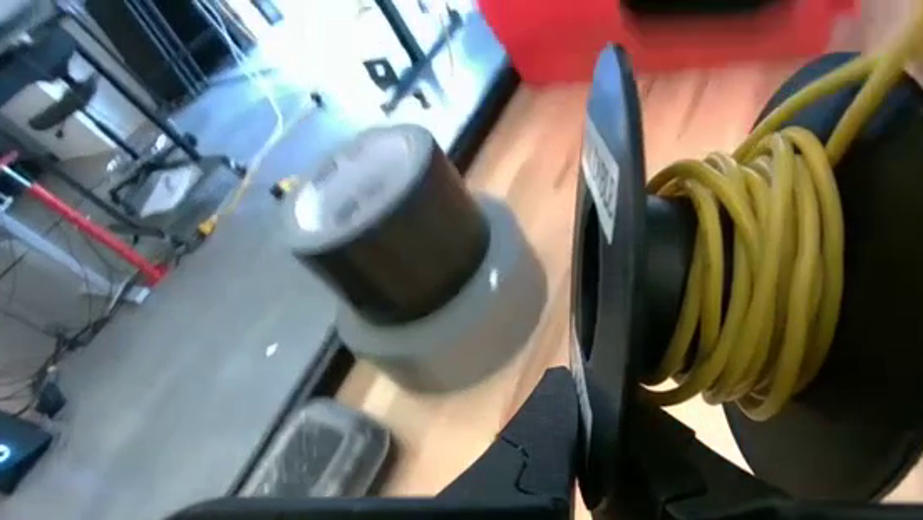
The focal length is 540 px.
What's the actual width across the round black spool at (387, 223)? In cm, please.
9.6

